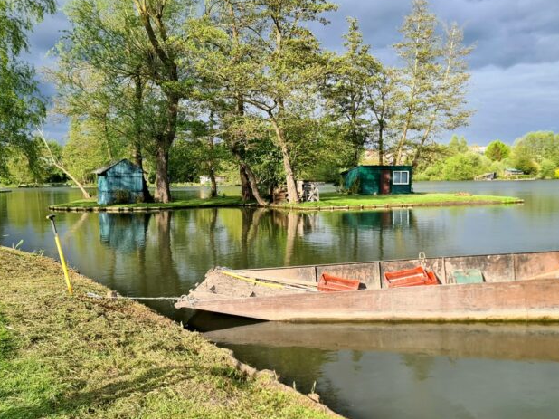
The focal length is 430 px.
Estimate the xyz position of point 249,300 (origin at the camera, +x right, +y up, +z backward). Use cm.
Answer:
(-76, -228, -1081)

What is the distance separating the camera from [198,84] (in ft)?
127

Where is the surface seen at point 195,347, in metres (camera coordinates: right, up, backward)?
(-1.59, -2.61, -8.23)

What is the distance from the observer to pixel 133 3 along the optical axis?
140 ft

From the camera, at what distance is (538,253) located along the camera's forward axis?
12368 millimetres

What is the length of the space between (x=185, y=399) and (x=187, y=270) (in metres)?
11.7

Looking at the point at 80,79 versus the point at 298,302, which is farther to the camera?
the point at 80,79

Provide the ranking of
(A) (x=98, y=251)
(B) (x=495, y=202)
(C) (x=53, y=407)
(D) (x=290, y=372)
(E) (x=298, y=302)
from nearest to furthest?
1. (C) (x=53, y=407)
2. (D) (x=290, y=372)
3. (E) (x=298, y=302)
4. (A) (x=98, y=251)
5. (B) (x=495, y=202)

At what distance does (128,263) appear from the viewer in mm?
18372

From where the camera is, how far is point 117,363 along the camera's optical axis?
6.84m

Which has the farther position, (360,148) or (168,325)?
(360,148)

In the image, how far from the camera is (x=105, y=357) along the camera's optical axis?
7.04 metres

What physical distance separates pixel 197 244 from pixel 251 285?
11052mm

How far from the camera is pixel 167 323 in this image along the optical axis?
32.4 ft

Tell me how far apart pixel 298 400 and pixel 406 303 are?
17.7ft

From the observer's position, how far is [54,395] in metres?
5.56

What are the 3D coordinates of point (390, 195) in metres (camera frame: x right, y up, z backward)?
(12.81, 1.68, -49.87)

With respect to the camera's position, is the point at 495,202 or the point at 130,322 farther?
the point at 495,202

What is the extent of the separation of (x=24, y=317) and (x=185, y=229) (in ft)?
65.4

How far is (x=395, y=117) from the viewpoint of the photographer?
53.5m

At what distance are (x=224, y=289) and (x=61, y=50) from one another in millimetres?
36642

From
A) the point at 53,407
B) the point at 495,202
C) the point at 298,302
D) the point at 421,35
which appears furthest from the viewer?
the point at 421,35

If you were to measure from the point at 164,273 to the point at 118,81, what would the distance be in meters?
33.0
